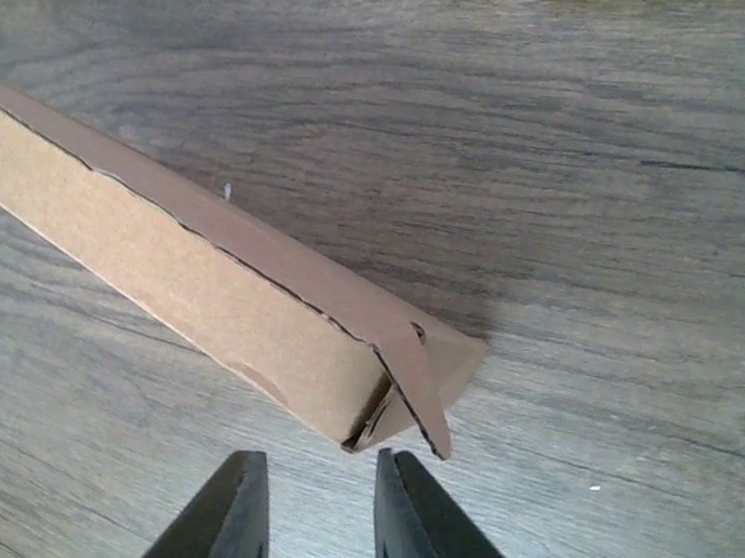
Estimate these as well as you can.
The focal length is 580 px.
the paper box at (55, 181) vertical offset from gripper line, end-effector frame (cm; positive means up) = 2.7
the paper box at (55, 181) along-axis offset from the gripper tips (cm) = 8.6
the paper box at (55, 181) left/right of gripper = left
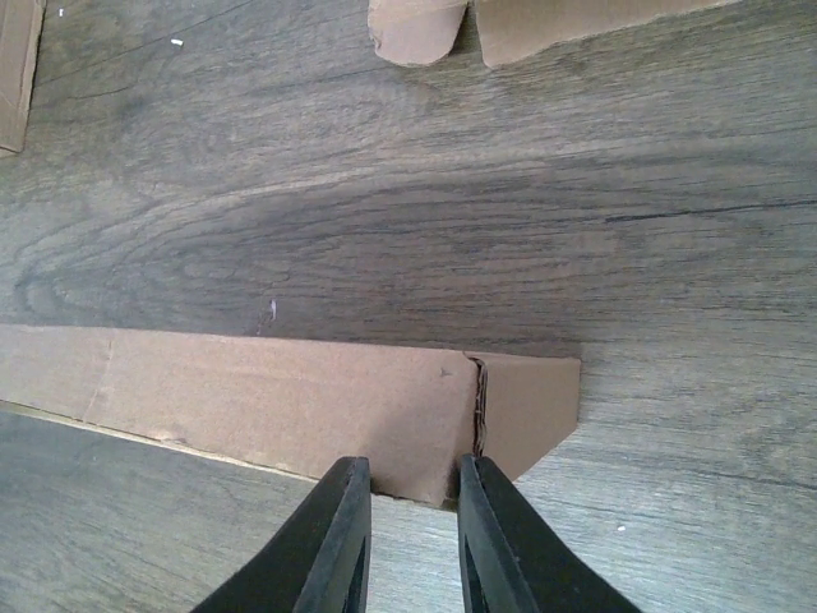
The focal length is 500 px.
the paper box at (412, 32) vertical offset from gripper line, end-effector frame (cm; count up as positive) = 9.2
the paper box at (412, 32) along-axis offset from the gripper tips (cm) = 22.8
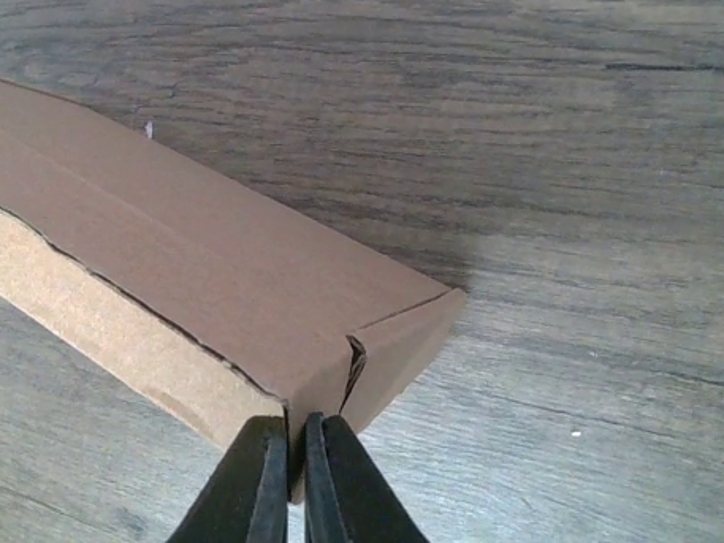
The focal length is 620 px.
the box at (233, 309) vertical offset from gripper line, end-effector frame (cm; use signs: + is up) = 0.7
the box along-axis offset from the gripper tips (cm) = 3.0
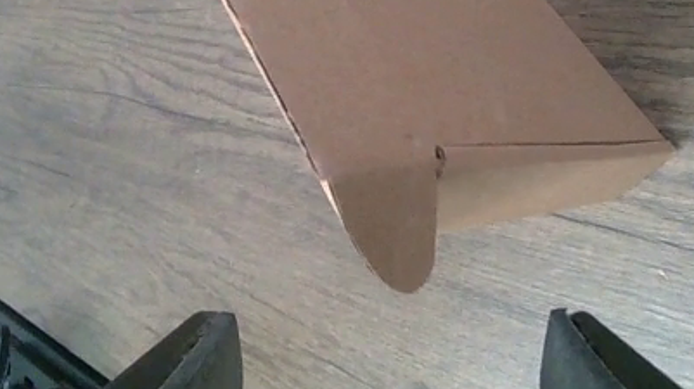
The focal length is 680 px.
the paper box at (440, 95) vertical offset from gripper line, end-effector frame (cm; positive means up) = 0.8
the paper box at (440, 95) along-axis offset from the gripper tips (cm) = 7.2
